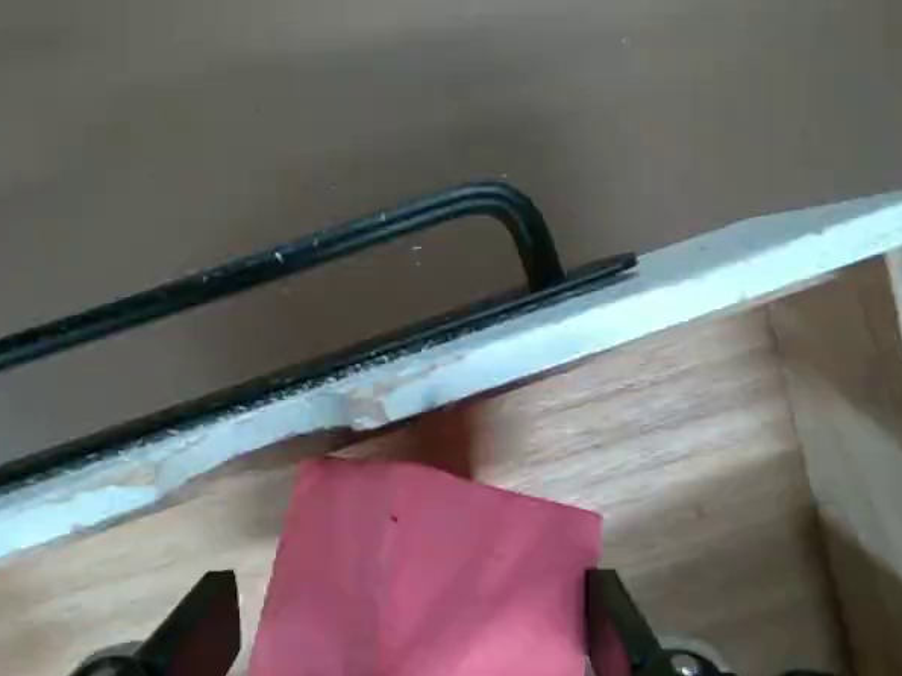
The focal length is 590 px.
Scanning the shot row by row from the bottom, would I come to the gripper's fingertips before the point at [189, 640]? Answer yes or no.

no

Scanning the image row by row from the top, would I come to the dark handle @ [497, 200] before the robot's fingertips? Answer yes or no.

yes

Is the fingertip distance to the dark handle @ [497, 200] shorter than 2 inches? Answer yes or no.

no

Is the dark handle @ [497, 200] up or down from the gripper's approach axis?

up

